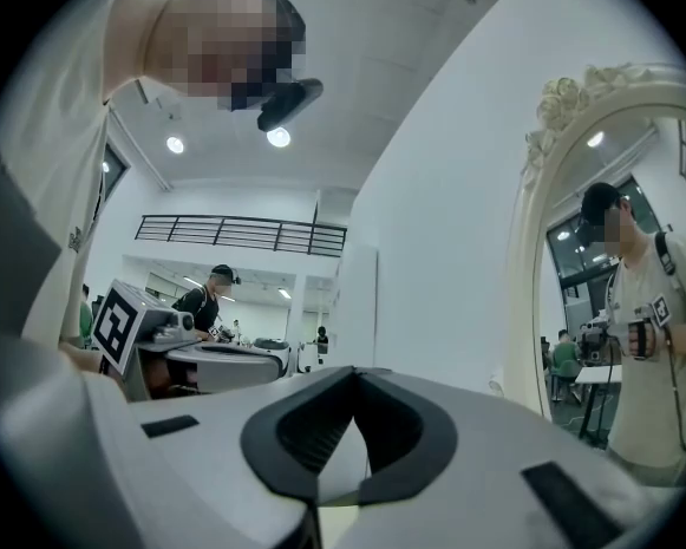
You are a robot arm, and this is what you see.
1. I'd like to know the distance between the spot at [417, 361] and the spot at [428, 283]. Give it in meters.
roughly 0.287 meters
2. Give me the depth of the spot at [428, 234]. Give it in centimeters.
roughly 61.3 centimeters
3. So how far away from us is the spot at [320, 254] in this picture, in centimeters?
roughly 378.0 centimeters
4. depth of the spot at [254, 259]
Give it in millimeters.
roughly 3572 millimeters
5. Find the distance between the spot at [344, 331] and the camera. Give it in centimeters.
roughly 108.8 centimeters
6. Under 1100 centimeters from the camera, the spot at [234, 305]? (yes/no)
yes
